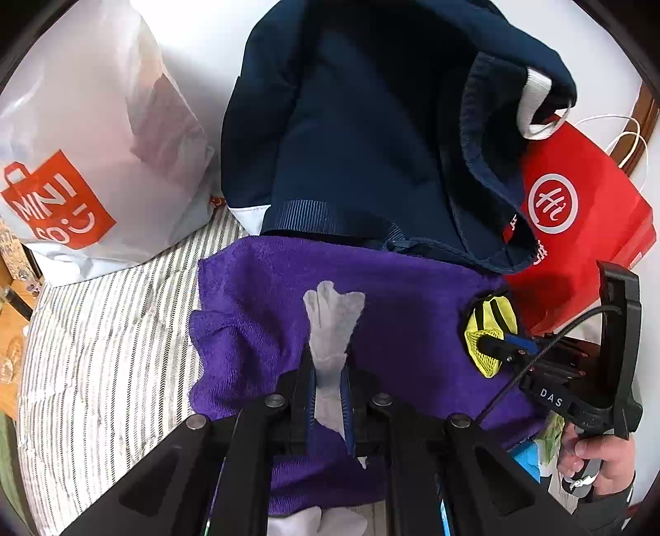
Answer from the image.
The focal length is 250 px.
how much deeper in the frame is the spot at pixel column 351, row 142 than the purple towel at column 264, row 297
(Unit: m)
0.031 m
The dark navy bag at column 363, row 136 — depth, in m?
0.228 m
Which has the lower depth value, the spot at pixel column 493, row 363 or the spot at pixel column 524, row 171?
the spot at pixel column 493, row 363
